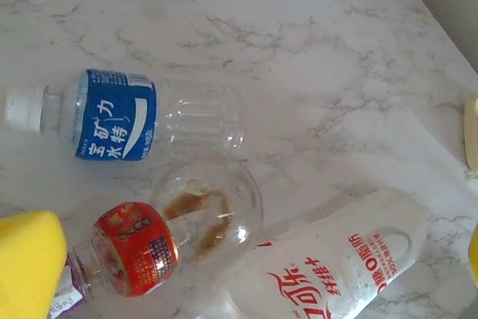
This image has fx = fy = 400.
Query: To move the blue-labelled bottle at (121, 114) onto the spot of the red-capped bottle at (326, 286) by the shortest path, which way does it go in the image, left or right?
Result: right
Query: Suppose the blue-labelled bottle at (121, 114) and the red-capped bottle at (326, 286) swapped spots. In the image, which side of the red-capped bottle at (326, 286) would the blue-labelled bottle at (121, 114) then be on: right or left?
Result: right
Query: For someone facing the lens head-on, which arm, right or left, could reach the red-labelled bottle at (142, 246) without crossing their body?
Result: right
